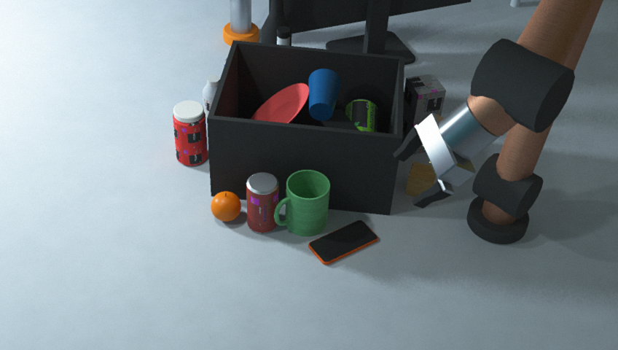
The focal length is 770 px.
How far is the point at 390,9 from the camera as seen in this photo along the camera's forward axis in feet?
6.899

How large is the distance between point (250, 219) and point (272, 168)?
11.9cm

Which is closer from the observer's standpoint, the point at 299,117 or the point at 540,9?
the point at 540,9

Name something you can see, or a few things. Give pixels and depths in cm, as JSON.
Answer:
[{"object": "can", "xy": [261, 202], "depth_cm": 157.8}, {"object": "phone", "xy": [342, 242], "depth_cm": 162.4}]

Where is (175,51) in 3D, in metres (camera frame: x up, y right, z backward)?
(0.344, -0.372, -2.144)

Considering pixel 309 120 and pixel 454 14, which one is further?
pixel 454 14

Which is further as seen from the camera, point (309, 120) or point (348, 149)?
point (309, 120)

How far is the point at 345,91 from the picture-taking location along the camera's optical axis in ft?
6.053

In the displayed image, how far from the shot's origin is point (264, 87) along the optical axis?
186.3cm

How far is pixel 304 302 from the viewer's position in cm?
151.1

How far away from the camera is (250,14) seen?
7.022 feet

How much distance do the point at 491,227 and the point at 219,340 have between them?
24.57 inches

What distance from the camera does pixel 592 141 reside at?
6.334 ft

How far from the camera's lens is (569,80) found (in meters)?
1.081

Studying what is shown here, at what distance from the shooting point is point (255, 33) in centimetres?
216.9

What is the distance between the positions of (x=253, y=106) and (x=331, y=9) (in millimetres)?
354

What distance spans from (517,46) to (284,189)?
2.359 ft

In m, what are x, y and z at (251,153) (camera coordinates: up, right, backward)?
(0.045, -0.122, -1.624)
